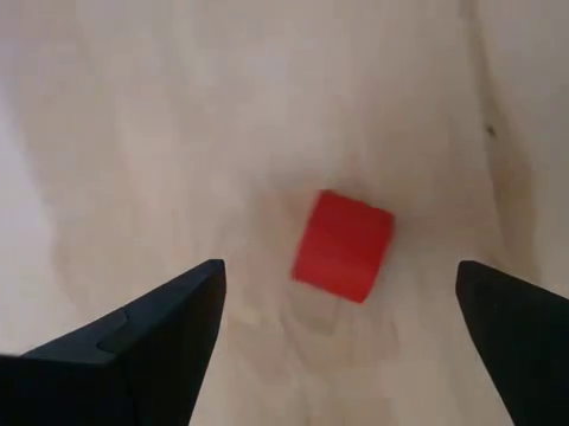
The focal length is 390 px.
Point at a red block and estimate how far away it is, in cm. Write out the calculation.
Pixel: (349, 228)
Edge pixels: (327, 290), (360, 201)
Apparent span = sqrt((360 - 327)**2 + (290 - 201)**2) = 95 px
Actual span ~ 3.6 cm
Depth = focal length * actual span / apparent span = 390 * 3.6 / 95 = 14.8 cm
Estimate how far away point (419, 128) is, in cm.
14.6
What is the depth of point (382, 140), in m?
0.149
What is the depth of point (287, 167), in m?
0.157
